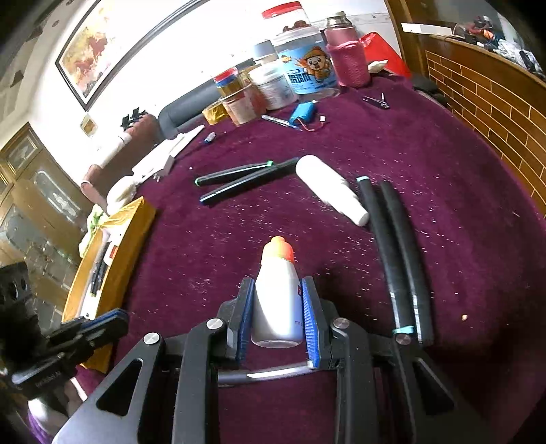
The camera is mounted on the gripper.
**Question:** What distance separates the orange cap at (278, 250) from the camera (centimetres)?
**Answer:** 13.0 centimetres

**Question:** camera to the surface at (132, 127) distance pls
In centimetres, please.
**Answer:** 137.0 centimetres

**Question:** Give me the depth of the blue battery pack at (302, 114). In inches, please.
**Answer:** 12.4 inches

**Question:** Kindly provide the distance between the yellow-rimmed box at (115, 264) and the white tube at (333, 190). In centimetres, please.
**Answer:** 31.5 centimetres

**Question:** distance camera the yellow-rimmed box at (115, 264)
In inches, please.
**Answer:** 9.9 inches

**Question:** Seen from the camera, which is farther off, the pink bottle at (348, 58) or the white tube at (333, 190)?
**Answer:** the pink bottle

